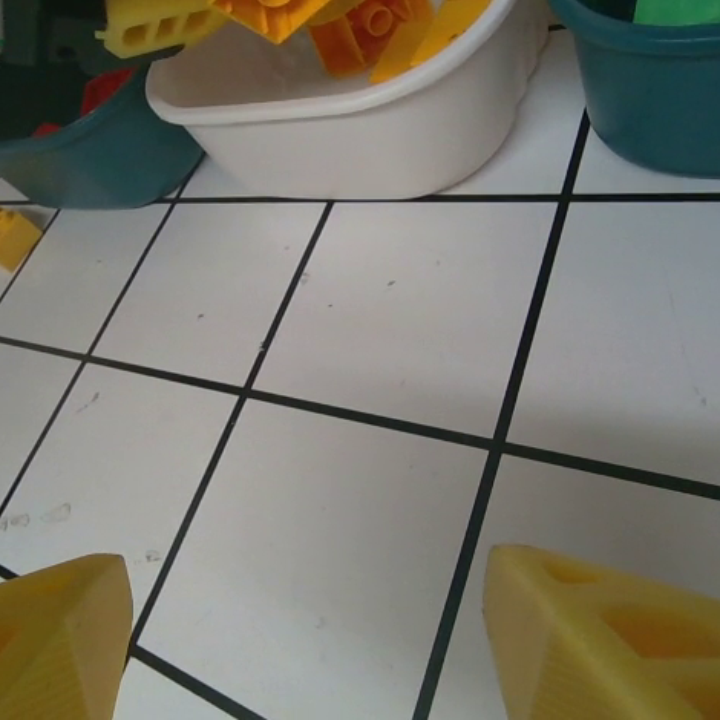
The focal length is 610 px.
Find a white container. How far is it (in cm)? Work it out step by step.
Pixel: (296, 130)
Edge pixels: (190, 130), (528, 80)
Size in pixels = √((528 − 190)² + (130 − 80)²) = 342 px
True size ≈ 13.5 cm
Distance = focal length × true size ÷ size in pixels = 610 × 13.5 ÷ 342 = 24.1 cm
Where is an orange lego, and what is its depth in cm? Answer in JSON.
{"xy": [271, 11], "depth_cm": 19.2}
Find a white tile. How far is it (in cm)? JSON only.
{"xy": [299, 604], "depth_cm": 18.9}
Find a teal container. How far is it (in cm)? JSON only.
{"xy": [115, 157], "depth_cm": 29.9}
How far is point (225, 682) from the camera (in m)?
0.187
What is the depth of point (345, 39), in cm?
30.2
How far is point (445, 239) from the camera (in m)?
0.236
